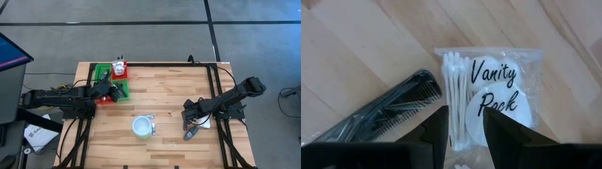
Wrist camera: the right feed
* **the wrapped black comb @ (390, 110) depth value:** 0.13 m
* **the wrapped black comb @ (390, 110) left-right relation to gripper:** left
